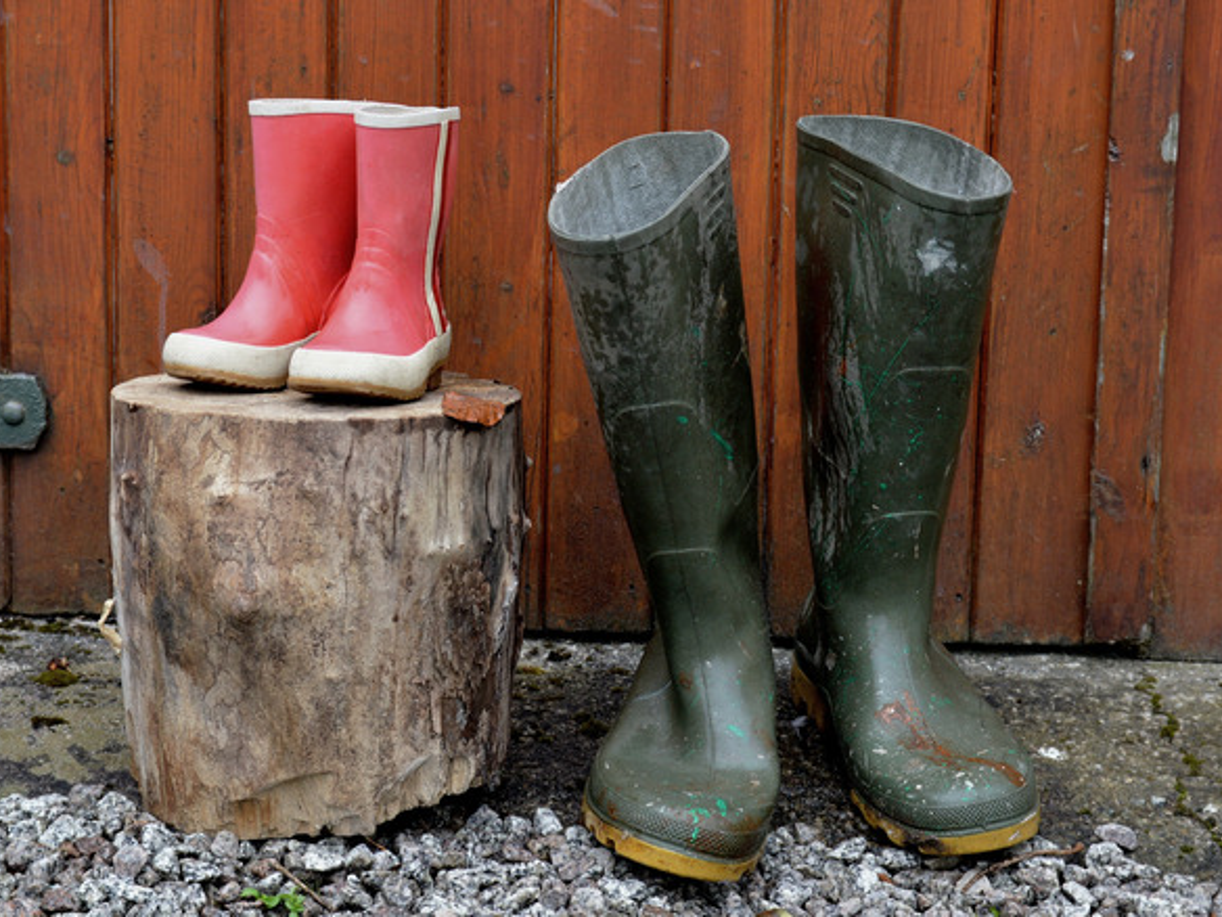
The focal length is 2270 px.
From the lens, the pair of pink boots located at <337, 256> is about 138.9 centimetres away.
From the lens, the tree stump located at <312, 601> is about 125.6 centimetres away.
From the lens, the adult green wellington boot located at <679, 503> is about 129.0 centimetres away.
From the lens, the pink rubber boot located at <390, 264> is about 133.7 centimetres away.
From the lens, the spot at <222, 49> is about 156.2 centimetres away.
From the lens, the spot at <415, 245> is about 134.9 centimetres away.
